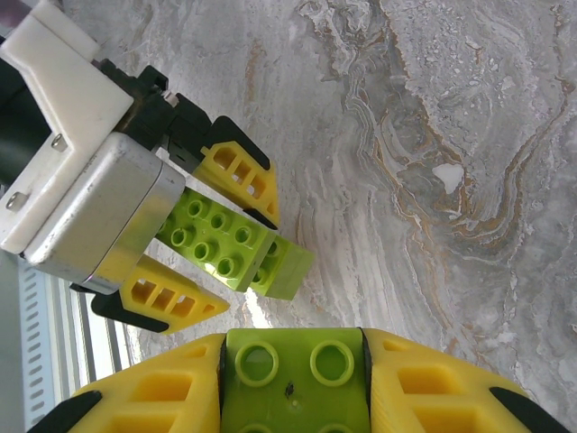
the spot at (x=199, y=289) depth (from camera) - 0.184 m
the stacked lime-green bricks seen at (x=230, y=242) range from camera - 0.164 m
the tabletop seen at (x=433, y=108) distance to camera - 0.255 m
range to the lime-green brick seen at (x=293, y=361) - 0.078 m
the spot at (x=267, y=416) depth value - 0.073 m
depth reading for the spot at (x=103, y=20) - 0.466 m
the spot at (x=458, y=252) distance from viewpoint - 0.222 m
